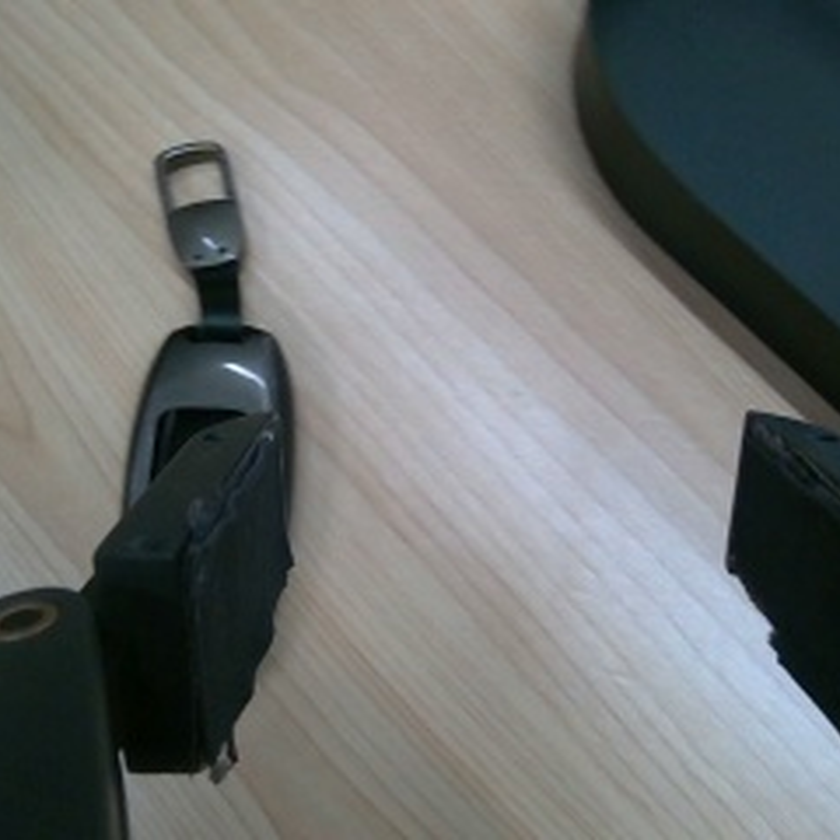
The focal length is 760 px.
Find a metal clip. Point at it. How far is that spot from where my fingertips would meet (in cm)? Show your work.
Where the fingertips would meet: at (503, 463), depth ≈ 11.2 cm
Metal clip: at (204, 225), depth ≈ 21.1 cm
Ahead = object depth - fingertip depth = 21.1 - 11.2 = 9.9 cm
Right of the fingertips ≈ -7.5 cm
Down from the fingertips ≈ -6.0 cm
Total distance = sqrt(ahead^2 + right^2 + down^2) = sqrt(9.9^2 + (-7.5)^2 + (-6.0)^2) = 13.8 cm
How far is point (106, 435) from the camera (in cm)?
20.4
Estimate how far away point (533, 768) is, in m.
0.182
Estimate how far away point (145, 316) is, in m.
0.213
